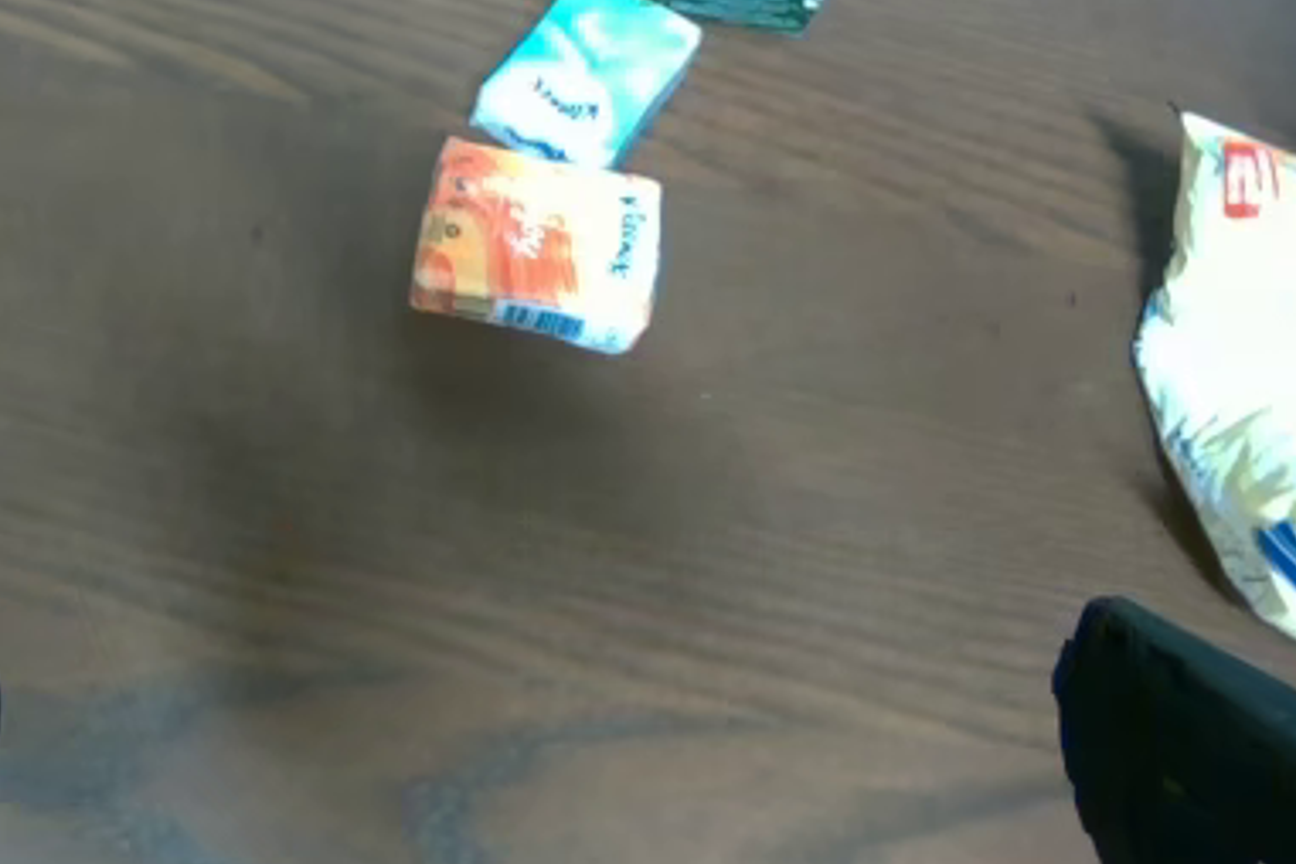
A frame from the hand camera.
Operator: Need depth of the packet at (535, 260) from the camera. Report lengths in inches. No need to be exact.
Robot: about 13 in
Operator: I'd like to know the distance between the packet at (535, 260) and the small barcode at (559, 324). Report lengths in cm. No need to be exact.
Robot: about 2 cm
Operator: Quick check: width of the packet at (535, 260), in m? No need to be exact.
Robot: about 0.07 m
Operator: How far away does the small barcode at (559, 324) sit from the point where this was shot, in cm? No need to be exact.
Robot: about 35 cm
